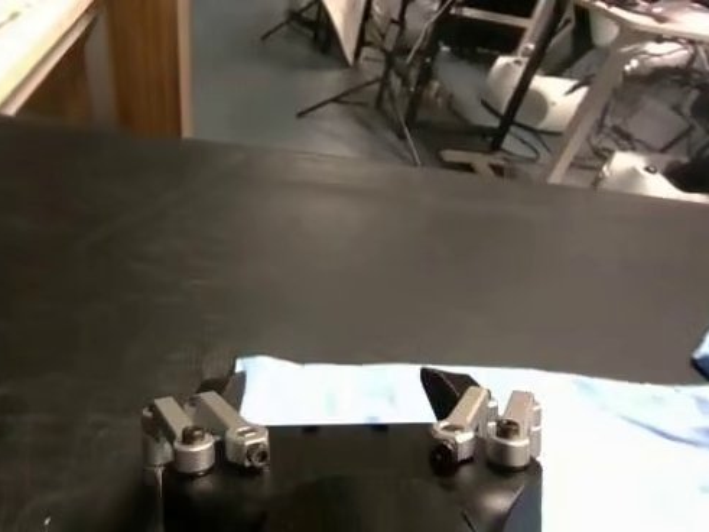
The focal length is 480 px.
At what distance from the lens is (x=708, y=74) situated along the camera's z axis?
136.1 cm

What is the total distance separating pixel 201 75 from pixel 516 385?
2483 mm

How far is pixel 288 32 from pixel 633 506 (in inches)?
131.20

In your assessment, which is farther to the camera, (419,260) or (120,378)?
(419,260)

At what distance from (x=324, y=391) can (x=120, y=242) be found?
15.7 centimetres

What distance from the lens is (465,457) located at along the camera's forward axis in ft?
0.52

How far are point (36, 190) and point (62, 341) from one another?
5.19 inches

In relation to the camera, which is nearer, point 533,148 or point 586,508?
point 586,508

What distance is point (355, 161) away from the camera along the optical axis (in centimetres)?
42.1

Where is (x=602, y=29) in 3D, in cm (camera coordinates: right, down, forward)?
(122.9, -117.4, 244.9)

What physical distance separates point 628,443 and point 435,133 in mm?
2263

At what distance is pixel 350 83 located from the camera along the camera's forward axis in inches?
105.53

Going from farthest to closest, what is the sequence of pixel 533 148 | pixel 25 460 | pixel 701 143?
1. pixel 533 148
2. pixel 701 143
3. pixel 25 460

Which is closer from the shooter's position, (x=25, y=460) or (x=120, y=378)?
(x=25, y=460)

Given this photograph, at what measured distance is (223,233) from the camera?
12.30 inches

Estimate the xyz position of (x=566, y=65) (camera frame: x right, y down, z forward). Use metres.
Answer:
(1.185, -1.122, 2.752)

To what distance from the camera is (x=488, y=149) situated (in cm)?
239.2

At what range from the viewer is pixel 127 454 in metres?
0.20

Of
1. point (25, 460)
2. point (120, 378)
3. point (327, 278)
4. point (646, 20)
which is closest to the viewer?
point (25, 460)

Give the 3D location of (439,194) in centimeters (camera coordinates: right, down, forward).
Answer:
(7.2, -6.1, 41.2)

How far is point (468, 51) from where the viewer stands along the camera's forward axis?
11.928 ft

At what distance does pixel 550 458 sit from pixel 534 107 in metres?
2.70

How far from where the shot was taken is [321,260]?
31.6 cm
